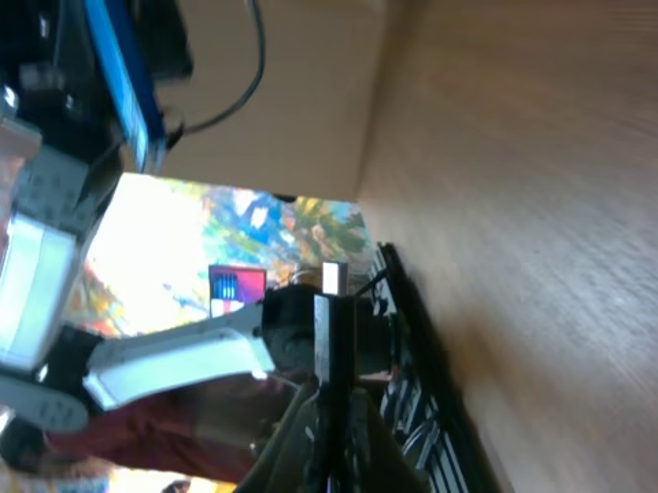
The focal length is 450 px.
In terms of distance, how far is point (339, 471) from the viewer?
80 mm

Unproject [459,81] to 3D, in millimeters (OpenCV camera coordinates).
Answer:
(137, -172, 457)

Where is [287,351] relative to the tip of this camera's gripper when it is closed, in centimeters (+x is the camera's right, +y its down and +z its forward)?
(-4.4, 7.0, 34.9)

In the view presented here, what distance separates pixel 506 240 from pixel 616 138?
11.8cm

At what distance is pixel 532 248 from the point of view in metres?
0.297

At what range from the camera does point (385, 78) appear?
2.709 ft

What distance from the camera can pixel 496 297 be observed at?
0.340m

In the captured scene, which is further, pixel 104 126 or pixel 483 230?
pixel 483 230

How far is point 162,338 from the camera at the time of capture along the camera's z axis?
0.481 m

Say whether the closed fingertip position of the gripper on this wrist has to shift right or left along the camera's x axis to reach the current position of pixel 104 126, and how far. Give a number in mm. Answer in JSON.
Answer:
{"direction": "left", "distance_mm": 166}

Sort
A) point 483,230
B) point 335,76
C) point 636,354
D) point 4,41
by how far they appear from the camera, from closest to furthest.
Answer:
point 636,354 < point 4,41 < point 483,230 < point 335,76

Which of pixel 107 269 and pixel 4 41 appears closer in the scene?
pixel 4 41

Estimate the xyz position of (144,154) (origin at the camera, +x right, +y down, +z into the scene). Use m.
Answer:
(-0.068, -0.034, 0.166)

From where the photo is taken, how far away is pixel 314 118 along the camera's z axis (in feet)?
3.057

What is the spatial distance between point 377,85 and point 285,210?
5.783 ft

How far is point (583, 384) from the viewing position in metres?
0.236

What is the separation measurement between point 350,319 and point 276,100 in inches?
35.01

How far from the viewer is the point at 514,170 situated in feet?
1.080

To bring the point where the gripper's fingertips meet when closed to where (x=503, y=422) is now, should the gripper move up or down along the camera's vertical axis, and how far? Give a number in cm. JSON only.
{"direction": "down", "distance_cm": 9.2}

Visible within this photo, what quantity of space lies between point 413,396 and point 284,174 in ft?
2.151

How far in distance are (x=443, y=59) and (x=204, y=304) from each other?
8.023 feet

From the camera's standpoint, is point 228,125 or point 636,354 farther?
point 228,125

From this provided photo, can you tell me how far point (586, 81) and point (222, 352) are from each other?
39.1cm

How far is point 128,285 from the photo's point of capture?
2.657 metres

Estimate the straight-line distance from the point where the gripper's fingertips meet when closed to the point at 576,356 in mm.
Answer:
204

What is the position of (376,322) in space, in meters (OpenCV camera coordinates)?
(0.051, 0.082, 0.479)

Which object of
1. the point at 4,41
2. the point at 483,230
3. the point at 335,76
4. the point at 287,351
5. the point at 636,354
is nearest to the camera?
the point at 636,354
